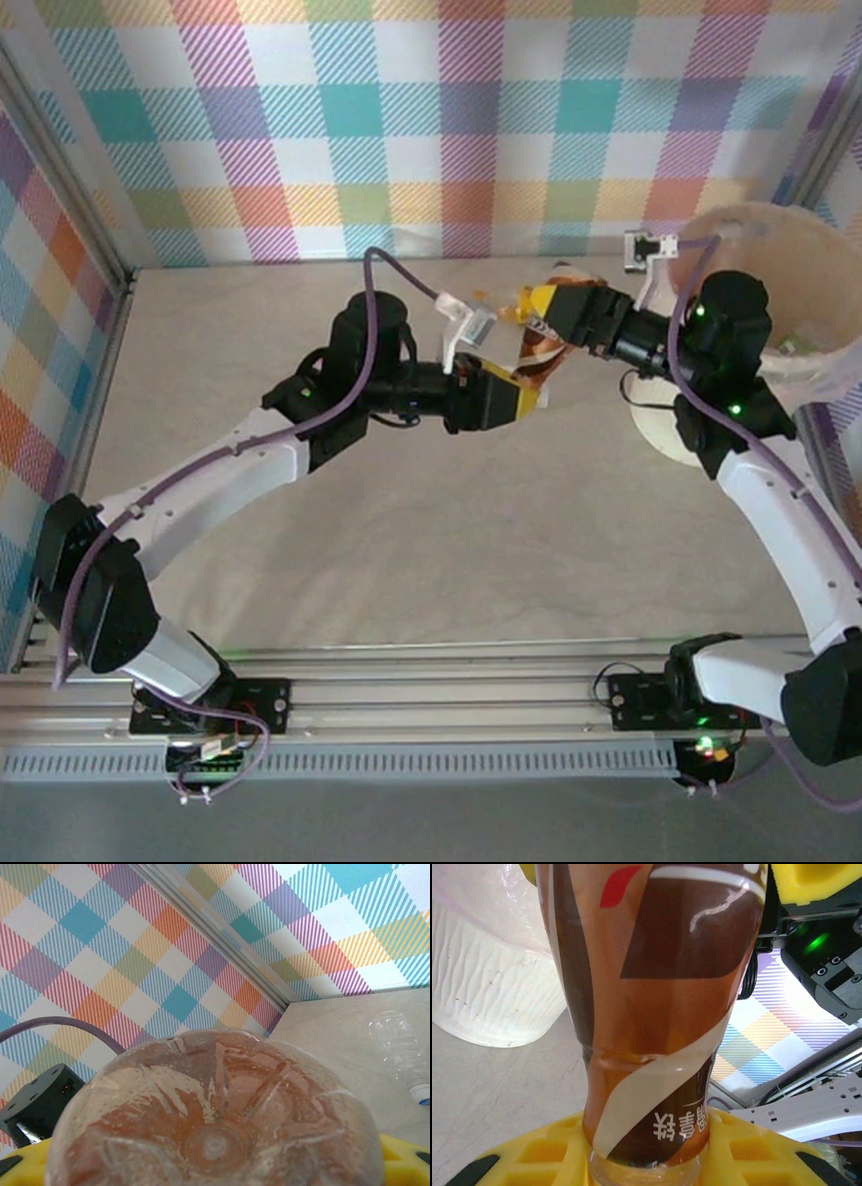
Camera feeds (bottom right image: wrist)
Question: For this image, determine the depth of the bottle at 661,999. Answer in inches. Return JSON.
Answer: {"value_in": 2.1}

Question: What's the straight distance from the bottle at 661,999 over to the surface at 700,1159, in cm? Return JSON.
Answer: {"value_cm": 4.3}

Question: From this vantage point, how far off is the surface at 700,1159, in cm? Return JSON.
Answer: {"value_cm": 6.6}

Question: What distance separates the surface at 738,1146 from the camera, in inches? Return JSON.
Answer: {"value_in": 2.7}

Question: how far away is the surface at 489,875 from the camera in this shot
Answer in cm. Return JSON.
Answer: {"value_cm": 22.8}

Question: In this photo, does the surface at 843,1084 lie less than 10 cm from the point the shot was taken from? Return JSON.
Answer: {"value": false}

